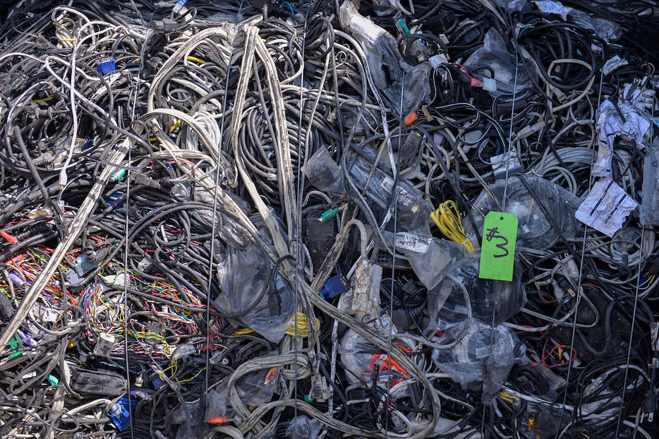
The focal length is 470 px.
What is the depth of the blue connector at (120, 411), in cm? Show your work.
Edges: (130, 397), (120, 431)
Actual size ≈ 16.9 cm
Size in the image = √((130 − 120)² + (431 − 397)²) = 35 px
Depth = focal length × actual size ÷ size in the image = 470 × 16.9 ÷ 35 = 226.9 cm
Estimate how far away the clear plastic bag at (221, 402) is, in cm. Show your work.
Edges: (224, 381), (223, 423)
Actual size ≈ 19.8 cm
Size in the image = √((224 − 223)² + (423 − 381)²) = 42 px
Depth = focal length × actual size ÷ size in the image = 470 × 19.8 ÷ 42 = 221.6 cm
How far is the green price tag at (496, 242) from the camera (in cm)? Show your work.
Edges: (501, 212), (495, 279)
Actual size ≈ 31.1 cm
Size in the image = √((501 − 495)² + (279 − 212)²) = 67 px
Depth = focal length × actual size ÷ size in the image = 470 × 31.1 ÷ 67 = 218.2 cm
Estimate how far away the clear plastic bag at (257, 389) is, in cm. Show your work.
Edges: (235, 386), (275, 386)
Actual size ≈ 19.2 cm
Size in the image = 275 − 235 = 40 px
Depth = focal length × actual size ÷ size in the image = 470 × 19.2 ÷ 40 = 225.6 cm
